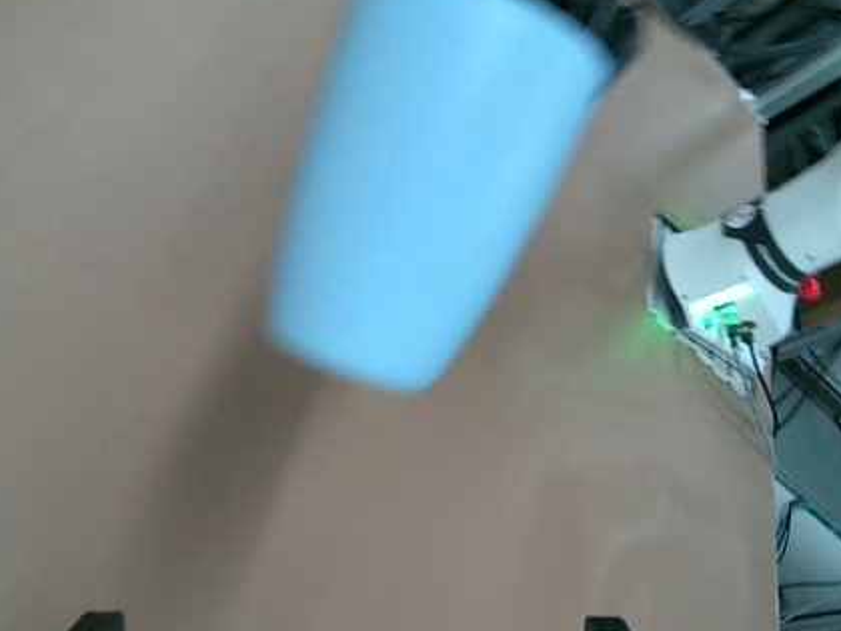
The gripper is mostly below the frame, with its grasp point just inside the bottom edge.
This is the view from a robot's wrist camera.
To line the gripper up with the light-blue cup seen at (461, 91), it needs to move 3.0 cm right.
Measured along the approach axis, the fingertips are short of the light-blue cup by 12.5 cm.
